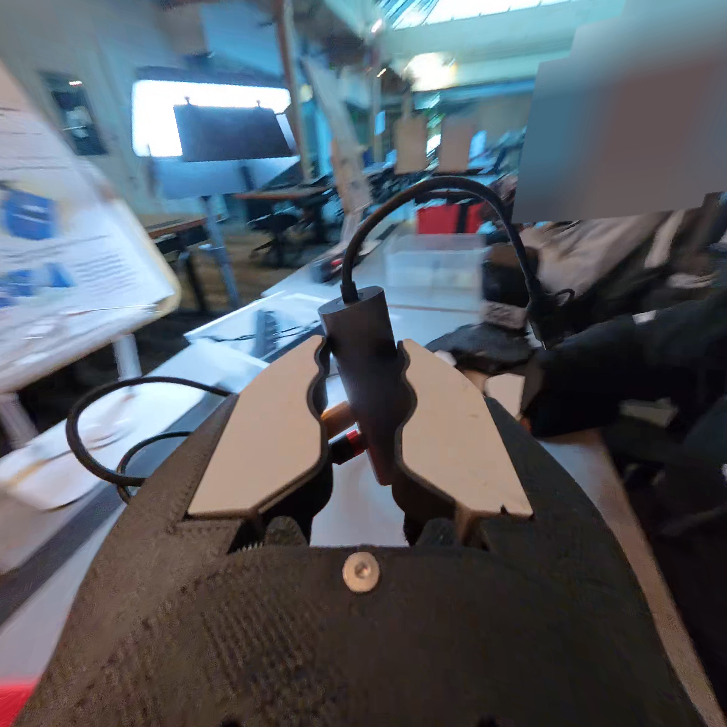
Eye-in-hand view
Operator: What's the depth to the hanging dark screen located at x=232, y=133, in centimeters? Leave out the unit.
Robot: 45.1
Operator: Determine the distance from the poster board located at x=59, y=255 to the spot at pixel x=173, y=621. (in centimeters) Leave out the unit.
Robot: 50.2
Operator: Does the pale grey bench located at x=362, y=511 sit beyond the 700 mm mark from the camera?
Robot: no
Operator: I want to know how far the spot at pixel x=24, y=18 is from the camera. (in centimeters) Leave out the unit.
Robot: 314.9
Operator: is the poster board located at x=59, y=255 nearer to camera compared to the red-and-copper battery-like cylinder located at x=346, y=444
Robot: no
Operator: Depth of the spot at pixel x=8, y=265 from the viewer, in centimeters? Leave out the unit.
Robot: 33.2
